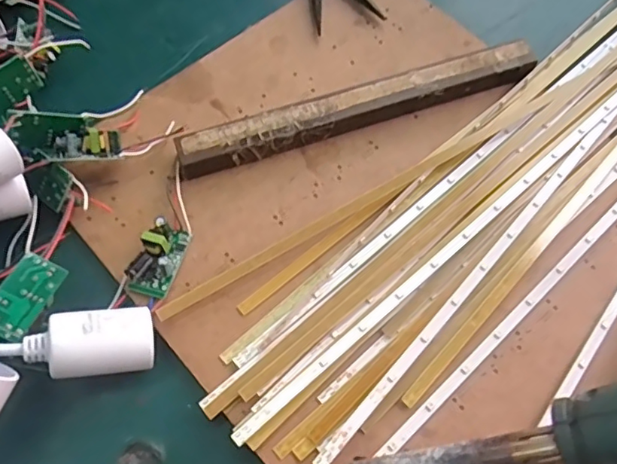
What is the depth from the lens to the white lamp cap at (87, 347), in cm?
24.7
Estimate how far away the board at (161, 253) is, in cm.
27.8
